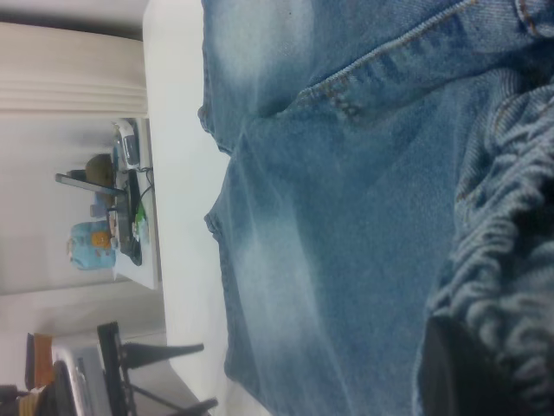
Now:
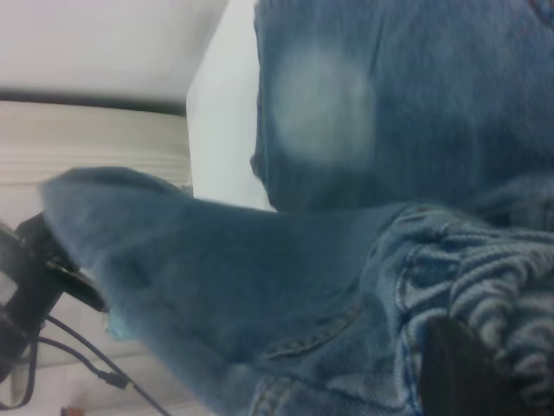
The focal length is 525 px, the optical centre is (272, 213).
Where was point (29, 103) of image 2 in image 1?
out of view
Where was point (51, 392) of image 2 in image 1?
[17, 318]
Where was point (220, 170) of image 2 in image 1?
[175, 105]
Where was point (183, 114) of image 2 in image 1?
[139, 38]
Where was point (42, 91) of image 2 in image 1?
out of view
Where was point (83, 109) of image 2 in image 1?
[26, 28]
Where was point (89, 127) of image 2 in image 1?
[33, 49]
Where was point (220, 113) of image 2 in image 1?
[175, 40]
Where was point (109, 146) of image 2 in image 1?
[56, 71]
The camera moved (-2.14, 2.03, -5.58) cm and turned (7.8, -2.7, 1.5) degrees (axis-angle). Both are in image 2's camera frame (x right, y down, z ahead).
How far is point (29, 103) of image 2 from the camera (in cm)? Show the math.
Match in image 1: out of view, so can't triangulate
Depth ≈ 99.0 cm
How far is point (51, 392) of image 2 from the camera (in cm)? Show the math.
Match in image 1: (17, 318)
Lens distortion: small
With the camera's turn undone = (17, 318) rotated by (-7.8, 2.7, -1.5) degrees = (42, 398)
Shift in x = 42 - 51 = -9 px, too small to triangulate
Depth ≈ 301.0 cm
